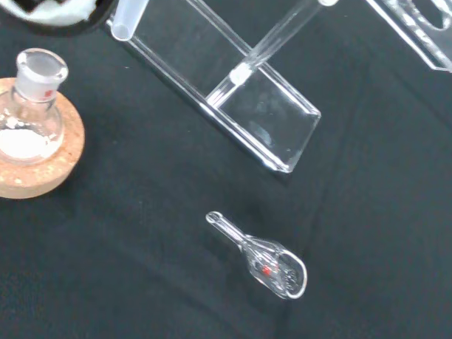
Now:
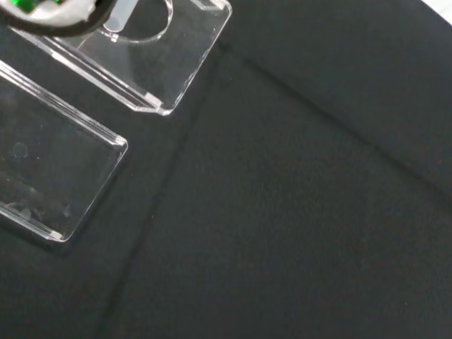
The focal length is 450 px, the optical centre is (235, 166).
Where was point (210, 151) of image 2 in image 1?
[367, 129]
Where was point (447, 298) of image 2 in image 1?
out of view
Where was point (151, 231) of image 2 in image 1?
[334, 179]
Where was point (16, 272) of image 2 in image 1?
[262, 188]
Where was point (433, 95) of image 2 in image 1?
out of view
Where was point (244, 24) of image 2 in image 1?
[384, 39]
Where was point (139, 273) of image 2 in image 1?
[329, 206]
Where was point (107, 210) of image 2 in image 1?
[308, 159]
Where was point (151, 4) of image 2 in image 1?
[326, 16]
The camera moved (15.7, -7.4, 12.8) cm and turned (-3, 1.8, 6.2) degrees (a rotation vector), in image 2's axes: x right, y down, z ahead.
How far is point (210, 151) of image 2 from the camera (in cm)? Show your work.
In image 1: (367, 129)
Lens distortion: small
With the camera's turn undone = (367, 129) rotated by (3, -1.8, -6.2) degrees = (347, 92)
Parallax in x = 347 - 210 = 137 px
Pixels from centre = 347 - 235 = 112 px
Depth = (focal length * move right - pixels from centre * move ahead) / parallax = (450 * 15.7 - 112 * 12.8) / 137 = (7065 - 1433.6) / 137 = 5631.4 / 137 = 41.1 cm
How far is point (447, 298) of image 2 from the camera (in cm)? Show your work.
In image 1: out of view, so can't triangulate
Depth ~ 51.6 cm
